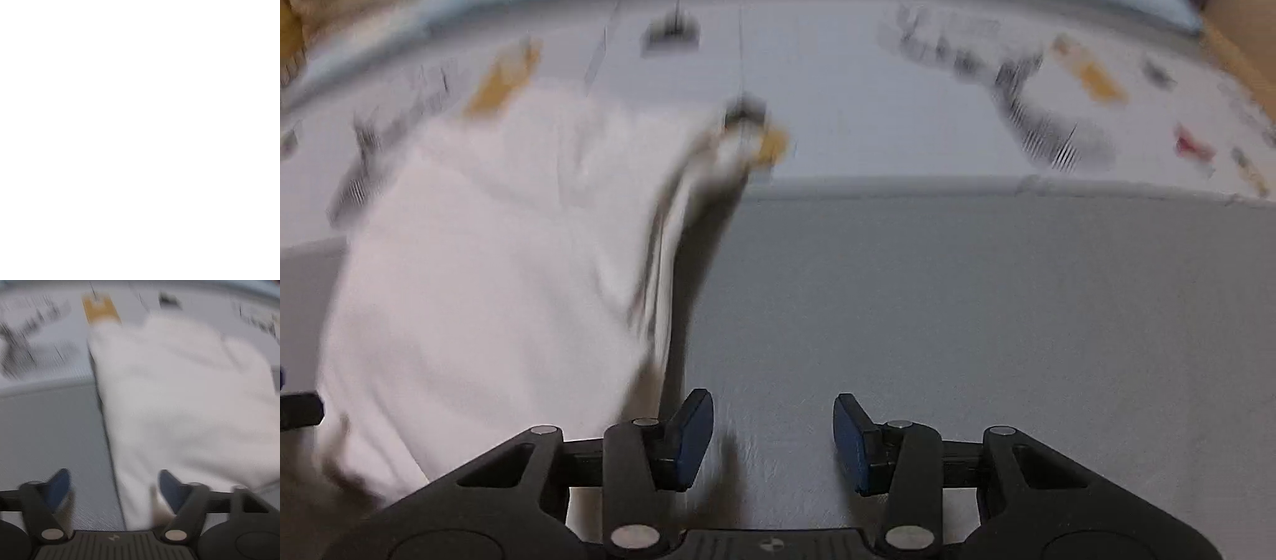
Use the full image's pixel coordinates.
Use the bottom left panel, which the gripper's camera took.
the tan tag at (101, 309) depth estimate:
354 millimetres
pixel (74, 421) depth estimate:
225 millimetres
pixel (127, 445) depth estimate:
195 millimetres
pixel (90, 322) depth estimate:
326 millimetres
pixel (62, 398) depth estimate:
237 millimetres
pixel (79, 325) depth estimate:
318 millimetres
